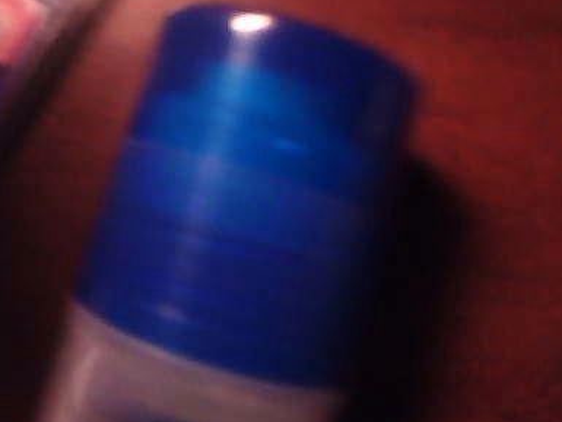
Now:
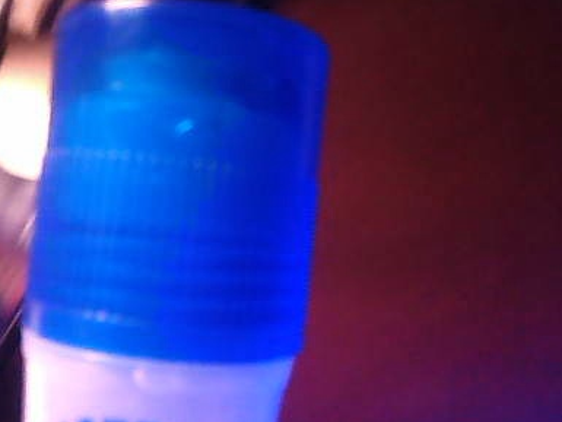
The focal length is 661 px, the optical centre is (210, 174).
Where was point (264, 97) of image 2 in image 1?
moved
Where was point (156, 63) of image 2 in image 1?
moved
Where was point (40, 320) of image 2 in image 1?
on the gripper
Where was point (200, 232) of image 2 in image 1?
moved
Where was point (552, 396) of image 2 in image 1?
out of view
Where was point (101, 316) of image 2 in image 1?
moved
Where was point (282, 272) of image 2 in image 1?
on the gripper
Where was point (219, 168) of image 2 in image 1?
moved
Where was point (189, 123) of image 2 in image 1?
moved
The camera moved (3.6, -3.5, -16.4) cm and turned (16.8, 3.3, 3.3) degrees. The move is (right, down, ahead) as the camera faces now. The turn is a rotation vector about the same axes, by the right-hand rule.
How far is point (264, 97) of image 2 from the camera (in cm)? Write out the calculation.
Match in image 1: it moved, so can't triangulate
Estimated depth ≈ 7.4 cm
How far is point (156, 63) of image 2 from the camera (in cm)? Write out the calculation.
Match in image 1: it moved, so can't triangulate
Estimated depth ≈ 7.2 cm
